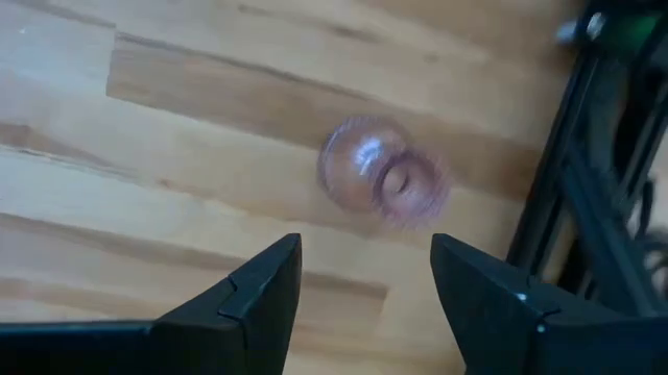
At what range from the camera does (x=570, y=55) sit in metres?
0.256

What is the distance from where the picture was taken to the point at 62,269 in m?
0.230

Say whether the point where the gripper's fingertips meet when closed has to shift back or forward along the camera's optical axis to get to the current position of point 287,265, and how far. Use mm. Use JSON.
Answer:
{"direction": "back", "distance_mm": 25}

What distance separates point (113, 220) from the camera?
0.229m

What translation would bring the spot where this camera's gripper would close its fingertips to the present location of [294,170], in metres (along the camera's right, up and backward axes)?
(-0.043, 0.031, -0.132)

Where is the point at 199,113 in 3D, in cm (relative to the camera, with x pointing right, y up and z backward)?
(-9.4, 5.0, -22.4)

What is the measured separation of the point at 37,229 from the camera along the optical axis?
222 mm

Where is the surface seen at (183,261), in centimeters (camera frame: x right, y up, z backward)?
(-11.3, -5.3, -24.2)

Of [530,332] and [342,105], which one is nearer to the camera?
[530,332]

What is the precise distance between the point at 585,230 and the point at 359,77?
7.22 inches

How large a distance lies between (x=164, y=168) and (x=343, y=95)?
0.132 metres

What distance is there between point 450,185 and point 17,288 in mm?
315

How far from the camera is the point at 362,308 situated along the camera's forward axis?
0.890ft

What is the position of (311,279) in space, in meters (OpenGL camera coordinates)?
(-0.022, -0.071, -0.260)

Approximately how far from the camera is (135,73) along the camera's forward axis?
214 millimetres

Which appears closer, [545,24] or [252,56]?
[252,56]

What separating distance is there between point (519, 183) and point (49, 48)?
338mm

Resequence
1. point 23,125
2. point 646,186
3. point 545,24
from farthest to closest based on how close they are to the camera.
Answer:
1. point 646,186
2. point 545,24
3. point 23,125

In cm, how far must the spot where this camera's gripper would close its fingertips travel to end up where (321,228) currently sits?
14.7

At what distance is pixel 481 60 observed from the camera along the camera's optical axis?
0.246 meters

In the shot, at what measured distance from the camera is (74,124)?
214mm

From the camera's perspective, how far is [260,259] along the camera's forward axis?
0.084m

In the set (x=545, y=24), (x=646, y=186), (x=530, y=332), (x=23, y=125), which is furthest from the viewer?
(x=646, y=186)

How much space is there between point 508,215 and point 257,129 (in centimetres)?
20.9

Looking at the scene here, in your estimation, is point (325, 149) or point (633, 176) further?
point (633, 176)

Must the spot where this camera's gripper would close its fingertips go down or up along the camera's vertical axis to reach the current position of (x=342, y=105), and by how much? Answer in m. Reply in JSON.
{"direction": "up", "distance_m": 0.076}

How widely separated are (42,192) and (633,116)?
1.388 feet
